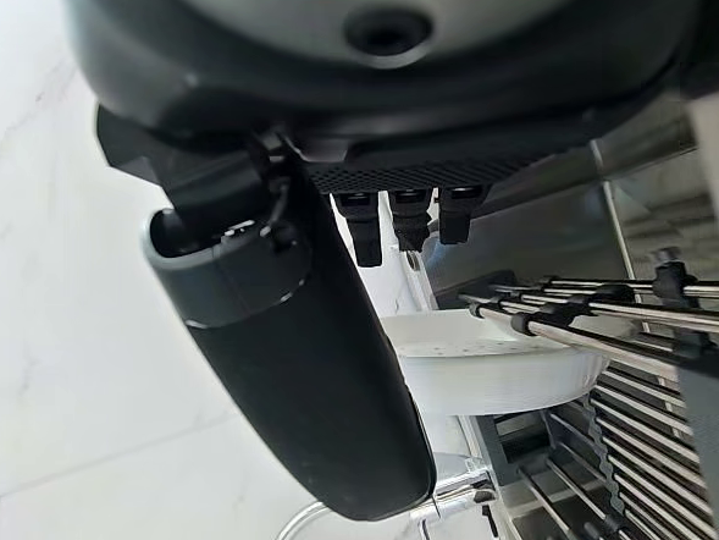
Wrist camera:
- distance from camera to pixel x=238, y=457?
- Close to 497 mm.
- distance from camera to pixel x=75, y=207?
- Close to 508 mm.
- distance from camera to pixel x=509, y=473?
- Close to 345 mm.
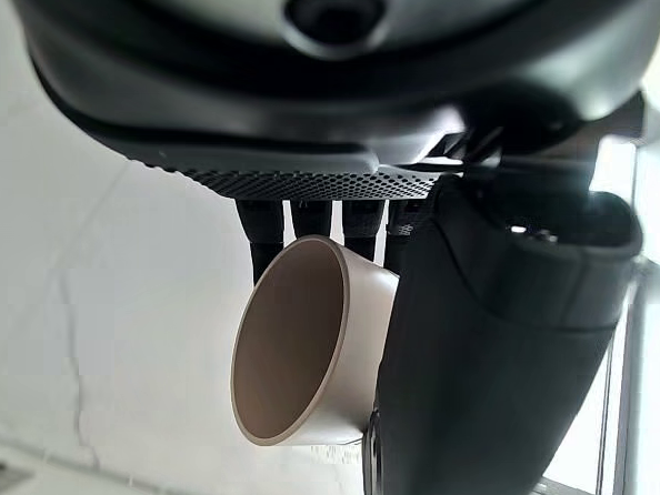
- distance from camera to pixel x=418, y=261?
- Close to 62 mm.
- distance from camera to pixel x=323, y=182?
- Close to 105 mm.
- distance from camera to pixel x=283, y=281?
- Close to 136 mm.
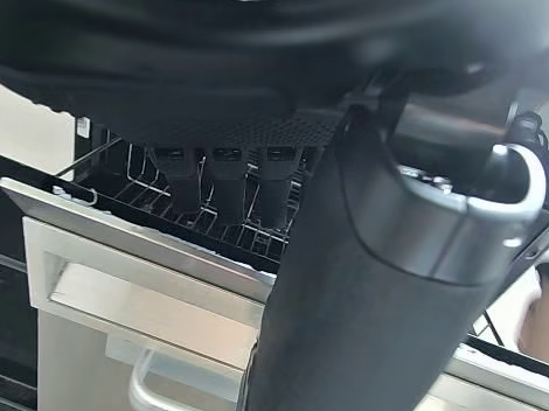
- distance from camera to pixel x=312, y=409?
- Close to 74 mm.
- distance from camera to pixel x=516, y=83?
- Close to 56 mm.
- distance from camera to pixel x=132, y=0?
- Close to 48 mm.
